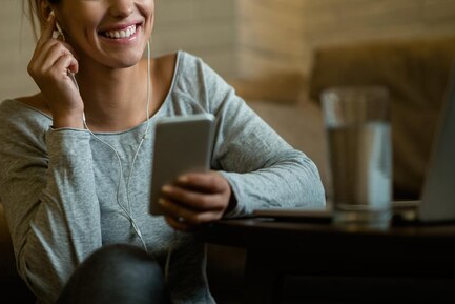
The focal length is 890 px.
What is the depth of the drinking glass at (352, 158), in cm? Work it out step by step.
Opposite edges: (353, 86), (364, 226)
True size ≈ 14.3 cm
Size in the image = √((364 − 353)² + (226 − 86)²) = 140 px
Depth = focal length × true size / size in the image = 890 × 14.3 / 140 = 90.9 cm
